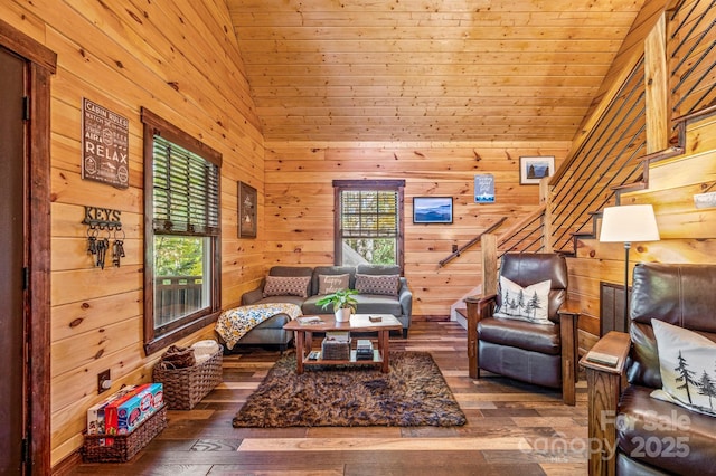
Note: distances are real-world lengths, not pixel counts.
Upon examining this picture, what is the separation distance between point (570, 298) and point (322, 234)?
11.0 feet

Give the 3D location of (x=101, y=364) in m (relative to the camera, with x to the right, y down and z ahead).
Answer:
(-1.56, 0.77, 1.95)

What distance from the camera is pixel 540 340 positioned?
2.49m

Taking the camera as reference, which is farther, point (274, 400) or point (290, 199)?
point (290, 199)

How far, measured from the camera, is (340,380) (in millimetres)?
2760

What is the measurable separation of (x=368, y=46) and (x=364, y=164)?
66.3 inches

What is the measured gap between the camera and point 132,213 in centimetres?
225

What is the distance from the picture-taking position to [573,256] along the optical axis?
329cm

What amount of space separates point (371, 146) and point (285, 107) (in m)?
1.41

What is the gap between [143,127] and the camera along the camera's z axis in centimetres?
236

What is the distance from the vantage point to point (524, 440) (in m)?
1.95

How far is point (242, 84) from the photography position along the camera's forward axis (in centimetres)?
410

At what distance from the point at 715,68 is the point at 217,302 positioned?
5.68 metres

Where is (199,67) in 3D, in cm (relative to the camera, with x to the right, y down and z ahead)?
(-154, -166, 312)

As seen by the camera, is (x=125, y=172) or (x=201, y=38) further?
(x=201, y=38)

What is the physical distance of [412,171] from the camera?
16.7 feet

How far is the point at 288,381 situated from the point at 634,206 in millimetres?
2947

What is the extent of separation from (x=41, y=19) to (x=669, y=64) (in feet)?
12.8

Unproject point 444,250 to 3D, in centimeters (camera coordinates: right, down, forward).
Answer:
(136, 20, 507)

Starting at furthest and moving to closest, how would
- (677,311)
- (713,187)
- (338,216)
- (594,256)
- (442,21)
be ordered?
(338,216) → (442,21) → (594,256) → (713,187) → (677,311)

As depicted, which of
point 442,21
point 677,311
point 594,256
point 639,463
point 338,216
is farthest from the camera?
point 338,216

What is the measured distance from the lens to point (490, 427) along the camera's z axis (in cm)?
209
